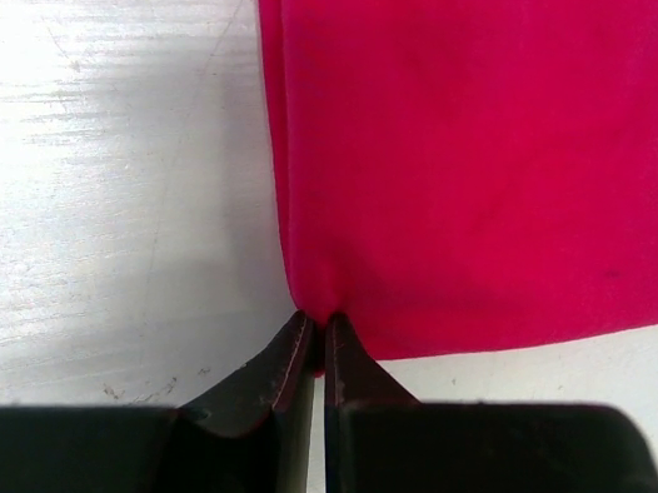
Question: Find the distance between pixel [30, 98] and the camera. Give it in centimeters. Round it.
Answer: 12 centimeters

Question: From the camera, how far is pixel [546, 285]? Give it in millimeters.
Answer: 169 millimeters

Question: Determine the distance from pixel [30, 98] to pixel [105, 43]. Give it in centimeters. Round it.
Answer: 2 centimeters

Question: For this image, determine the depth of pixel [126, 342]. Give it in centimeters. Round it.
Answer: 14 centimeters

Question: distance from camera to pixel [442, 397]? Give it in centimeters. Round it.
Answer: 17 centimeters

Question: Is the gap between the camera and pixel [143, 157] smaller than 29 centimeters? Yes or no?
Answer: yes

